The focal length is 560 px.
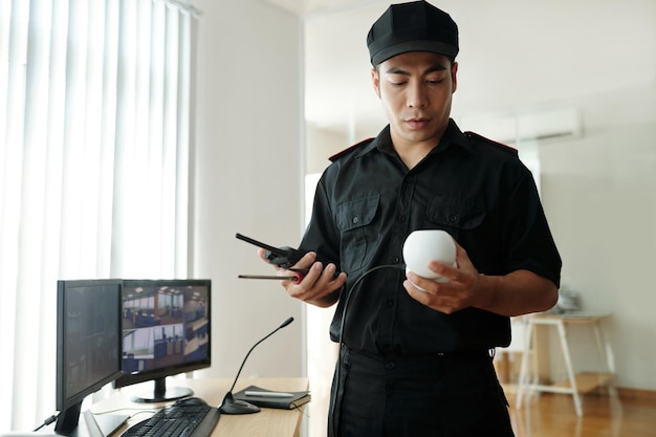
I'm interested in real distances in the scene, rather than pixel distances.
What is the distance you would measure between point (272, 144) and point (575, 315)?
2.13 metres

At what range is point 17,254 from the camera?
2.33 metres

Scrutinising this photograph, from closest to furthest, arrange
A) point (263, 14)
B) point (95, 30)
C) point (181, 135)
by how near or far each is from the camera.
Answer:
point (95, 30) < point (181, 135) < point (263, 14)

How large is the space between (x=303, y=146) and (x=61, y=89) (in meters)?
1.79

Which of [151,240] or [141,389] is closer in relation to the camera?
[141,389]

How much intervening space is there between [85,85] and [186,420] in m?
1.72

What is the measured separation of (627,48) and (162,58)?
2.51 m

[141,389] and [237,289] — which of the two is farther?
[237,289]

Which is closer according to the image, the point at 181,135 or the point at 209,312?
the point at 209,312

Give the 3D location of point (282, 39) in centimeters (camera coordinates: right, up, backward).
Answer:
(-32, 126, -396)

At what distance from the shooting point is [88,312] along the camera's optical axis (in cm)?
158

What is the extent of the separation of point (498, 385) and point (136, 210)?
7.22 feet

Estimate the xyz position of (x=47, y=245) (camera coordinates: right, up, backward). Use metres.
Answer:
(-1.22, -0.12, -2.45)

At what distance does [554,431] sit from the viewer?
121 inches

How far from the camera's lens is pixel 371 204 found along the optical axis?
1.33 m

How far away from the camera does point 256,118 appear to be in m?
3.71

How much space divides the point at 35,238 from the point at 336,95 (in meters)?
2.28

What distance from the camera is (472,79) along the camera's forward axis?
3395 millimetres

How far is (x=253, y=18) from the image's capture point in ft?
12.3

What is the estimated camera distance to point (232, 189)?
350 cm

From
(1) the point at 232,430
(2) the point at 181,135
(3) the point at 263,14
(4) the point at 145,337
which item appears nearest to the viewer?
(1) the point at 232,430

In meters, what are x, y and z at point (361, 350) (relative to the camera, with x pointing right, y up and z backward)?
(0.07, -0.29, -1.25)

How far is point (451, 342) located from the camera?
3.77 ft
